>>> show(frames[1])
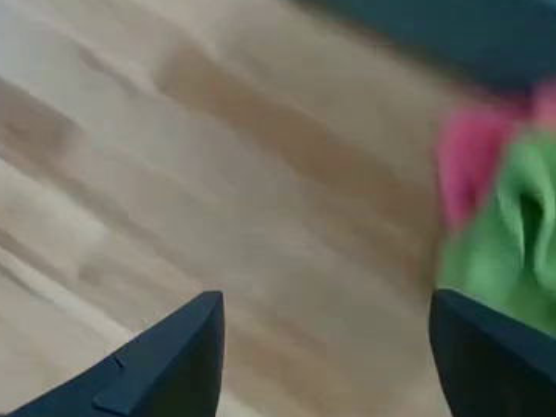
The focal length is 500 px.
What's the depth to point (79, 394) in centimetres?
6.3 cm.
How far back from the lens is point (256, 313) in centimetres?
29.0 cm.
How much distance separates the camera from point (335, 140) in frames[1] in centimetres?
31.1 cm.
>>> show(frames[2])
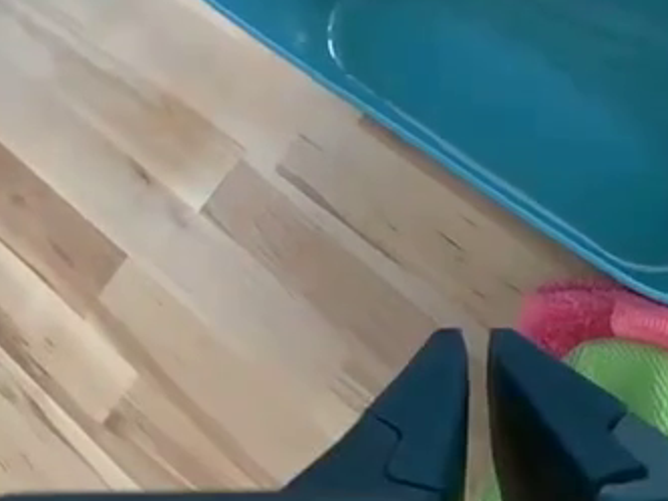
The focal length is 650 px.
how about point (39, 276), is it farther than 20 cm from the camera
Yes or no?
Yes.
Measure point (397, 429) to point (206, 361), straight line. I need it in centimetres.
30.3 cm.
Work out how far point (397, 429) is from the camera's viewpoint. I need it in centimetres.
7.0 cm.
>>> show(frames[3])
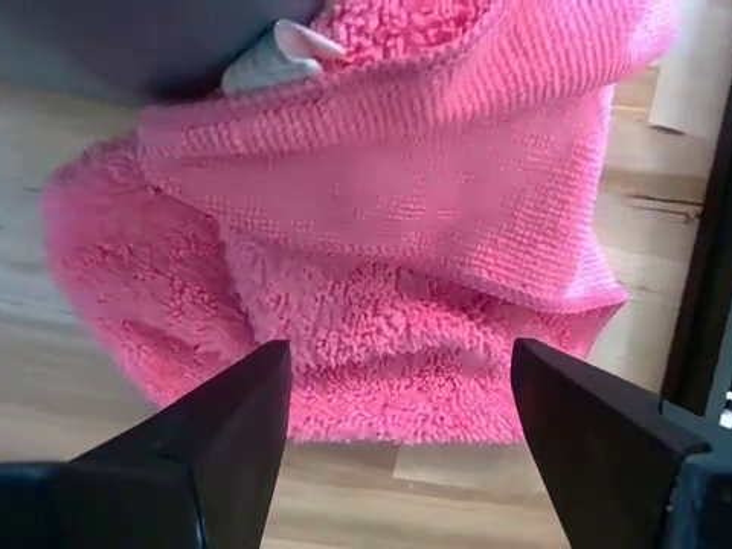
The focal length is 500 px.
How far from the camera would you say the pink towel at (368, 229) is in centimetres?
12.8 cm.
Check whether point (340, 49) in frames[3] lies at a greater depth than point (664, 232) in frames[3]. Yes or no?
No.
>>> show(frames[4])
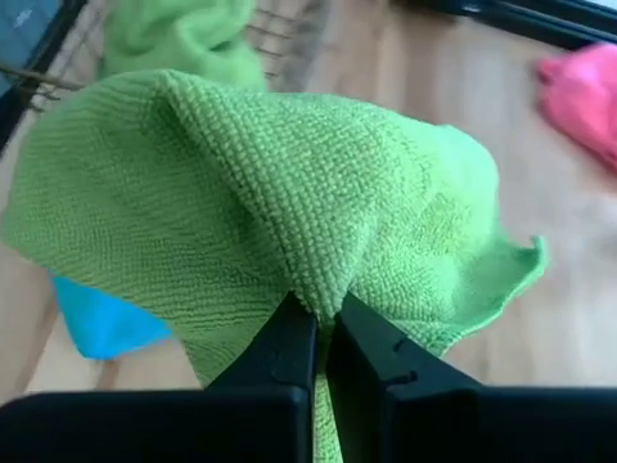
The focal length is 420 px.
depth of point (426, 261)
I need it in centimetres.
13.1 cm.
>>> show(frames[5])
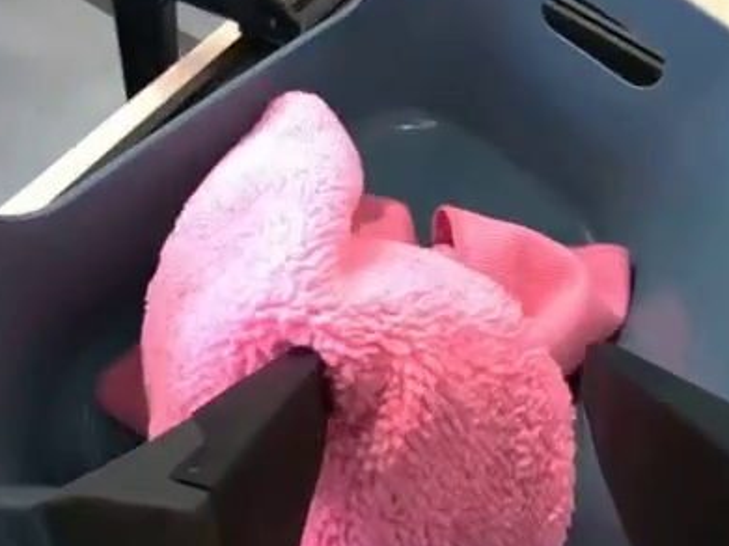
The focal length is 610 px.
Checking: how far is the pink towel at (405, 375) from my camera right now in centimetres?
10.1 cm.
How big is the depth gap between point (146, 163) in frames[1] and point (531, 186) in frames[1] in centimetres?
7.4 cm.
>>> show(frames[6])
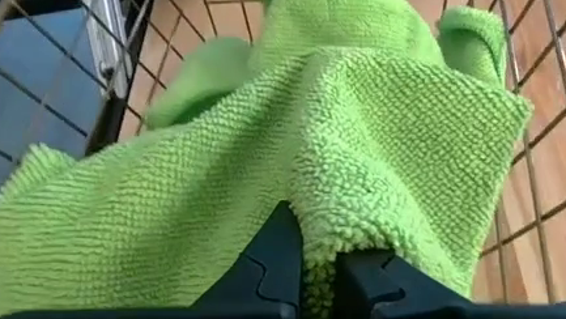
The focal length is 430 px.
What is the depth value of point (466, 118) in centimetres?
11.7 cm.
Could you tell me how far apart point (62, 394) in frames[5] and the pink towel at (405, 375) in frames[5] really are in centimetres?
15.6 cm.
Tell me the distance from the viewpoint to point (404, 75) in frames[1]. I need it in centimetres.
31.9 cm.
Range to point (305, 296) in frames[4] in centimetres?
9.3 cm.
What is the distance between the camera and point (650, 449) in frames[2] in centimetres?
6.2 cm.
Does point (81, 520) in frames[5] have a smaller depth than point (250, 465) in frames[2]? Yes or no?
Yes.
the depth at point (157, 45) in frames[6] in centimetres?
32.0 cm.
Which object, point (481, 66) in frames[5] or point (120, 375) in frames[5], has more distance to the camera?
Point (481, 66) in frames[5].
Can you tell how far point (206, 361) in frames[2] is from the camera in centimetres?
36.1 cm.
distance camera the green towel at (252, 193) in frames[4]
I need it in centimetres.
9.6 cm.
